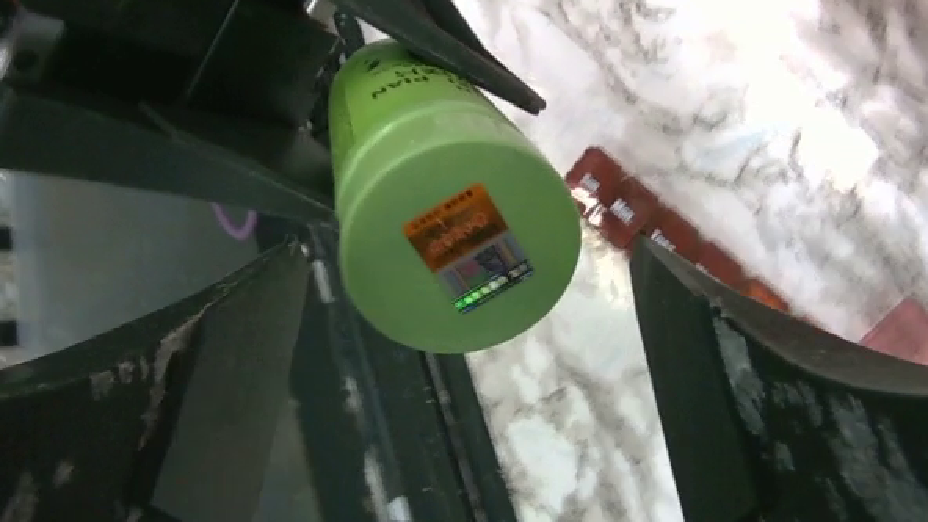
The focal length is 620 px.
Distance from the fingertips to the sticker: 2.7 centimeters.
